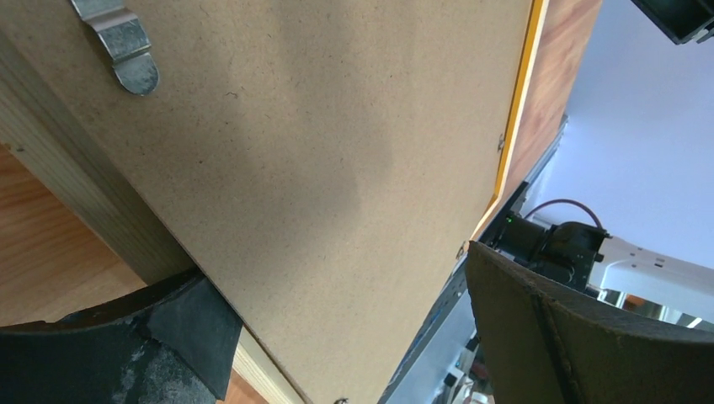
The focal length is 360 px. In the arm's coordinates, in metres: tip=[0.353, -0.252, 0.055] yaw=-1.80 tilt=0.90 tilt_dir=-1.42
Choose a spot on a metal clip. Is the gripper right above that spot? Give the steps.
Metal clip: at (112, 21)
Where the gripper would land: (305, 216)
Gap right in the picture ~ -0.054 m
Gap up in the picture ~ 0.085 m
Picture right, in the arm's axes = (cos(yaw), sin(yaw)) = (cos(-1.80), sin(-1.80)) = (-0.227, -0.974)
Picture up, in the arm's axes = (-sin(yaw), cos(yaw)) = (0.974, -0.227)
Move = gap right * picture right + gap up * picture up = -0.054 * (-0.227, -0.974) + 0.085 * (0.974, -0.227) = (0.095, 0.033) m
Target = tip + move = (0.353, -0.252) + (0.095, 0.033) = (0.448, -0.219) m
Length of the move = sqrt(0.095**2 + 0.033**2) = 0.101 m
Lined up (within 0.02 m)? 0.101 >= 0.02, so no
